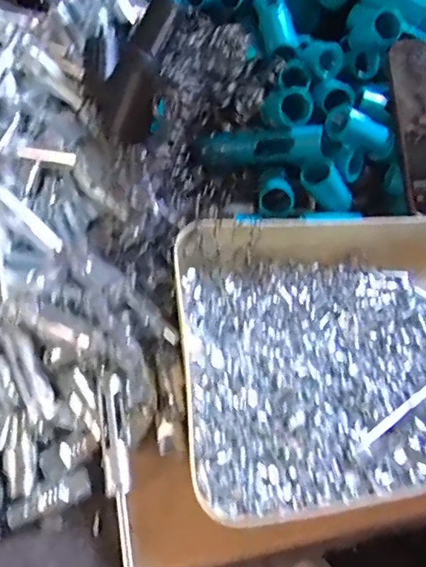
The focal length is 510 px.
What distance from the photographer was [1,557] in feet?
1.100

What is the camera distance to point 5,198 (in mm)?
397

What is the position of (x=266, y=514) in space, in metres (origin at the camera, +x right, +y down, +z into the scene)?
(0.033, 0.141, 0.312)

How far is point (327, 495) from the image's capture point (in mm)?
316

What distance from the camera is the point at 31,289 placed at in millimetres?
374

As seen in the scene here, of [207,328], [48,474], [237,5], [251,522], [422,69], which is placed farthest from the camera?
[237,5]

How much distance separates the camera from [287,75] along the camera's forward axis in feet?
1.539

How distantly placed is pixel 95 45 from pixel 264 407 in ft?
1.202

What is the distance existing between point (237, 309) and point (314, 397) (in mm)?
100

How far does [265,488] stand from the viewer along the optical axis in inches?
12.56

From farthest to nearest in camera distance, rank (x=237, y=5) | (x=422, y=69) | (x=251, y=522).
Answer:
(x=237, y=5) > (x=422, y=69) > (x=251, y=522)

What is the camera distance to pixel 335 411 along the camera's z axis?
35.2cm

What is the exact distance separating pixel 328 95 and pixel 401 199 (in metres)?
0.117

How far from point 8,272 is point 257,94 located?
0.262 m

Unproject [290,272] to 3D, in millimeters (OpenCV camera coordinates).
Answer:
(68, -9, 444)

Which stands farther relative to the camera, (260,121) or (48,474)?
(260,121)

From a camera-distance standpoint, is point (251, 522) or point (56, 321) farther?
point (56, 321)

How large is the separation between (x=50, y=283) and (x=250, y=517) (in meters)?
0.215

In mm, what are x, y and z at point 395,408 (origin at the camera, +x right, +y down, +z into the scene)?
(129, 88, 354)

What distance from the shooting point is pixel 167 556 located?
1.102 feet

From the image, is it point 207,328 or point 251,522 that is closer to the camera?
point 251,522

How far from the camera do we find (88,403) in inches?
14.72

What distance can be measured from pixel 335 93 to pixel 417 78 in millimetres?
78
